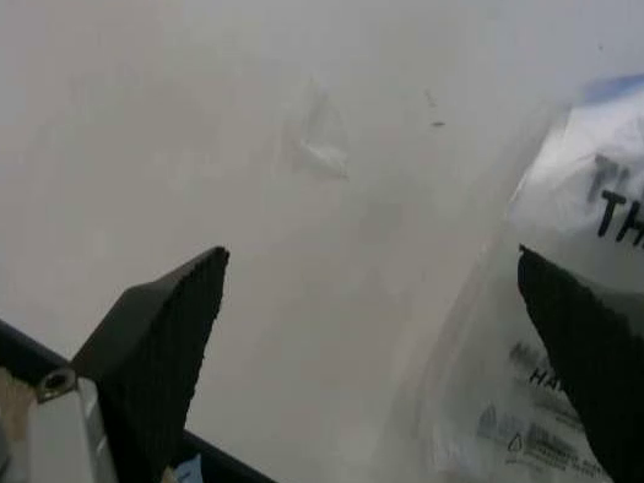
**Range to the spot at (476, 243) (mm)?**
About 402 mm from the camera.

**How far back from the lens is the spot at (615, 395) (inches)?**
Close to 3.3 in.

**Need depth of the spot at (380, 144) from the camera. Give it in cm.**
It's roughly 39.5 cm from the lens.

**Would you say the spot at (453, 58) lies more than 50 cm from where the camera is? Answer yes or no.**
no

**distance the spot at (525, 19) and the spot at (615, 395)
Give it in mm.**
About 338 mm, straight-line.

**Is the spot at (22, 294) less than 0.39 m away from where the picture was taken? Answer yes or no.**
no

